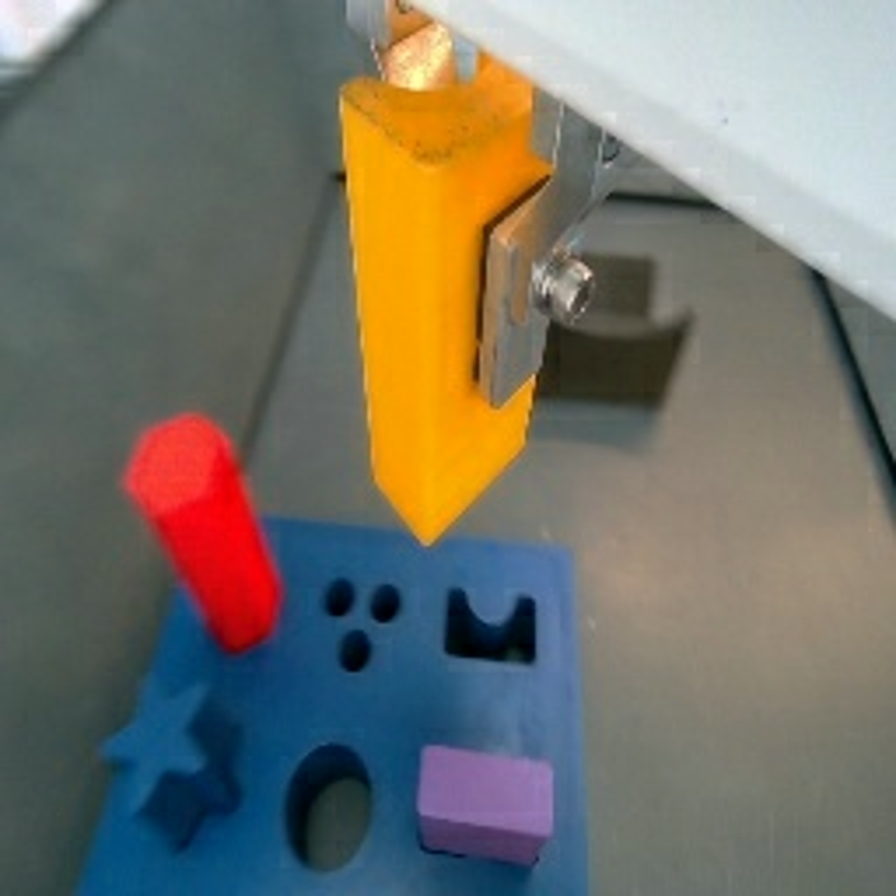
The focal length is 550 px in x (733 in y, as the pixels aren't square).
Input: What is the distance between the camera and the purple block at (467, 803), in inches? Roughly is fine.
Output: 8 inches
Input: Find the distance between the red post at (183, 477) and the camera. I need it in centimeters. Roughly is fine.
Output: 23 centimeters
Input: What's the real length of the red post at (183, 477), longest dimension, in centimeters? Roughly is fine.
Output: 11 centimeters
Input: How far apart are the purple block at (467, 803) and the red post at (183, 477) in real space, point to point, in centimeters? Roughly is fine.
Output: 15 centimeters
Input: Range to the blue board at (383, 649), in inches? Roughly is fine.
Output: 12 inches
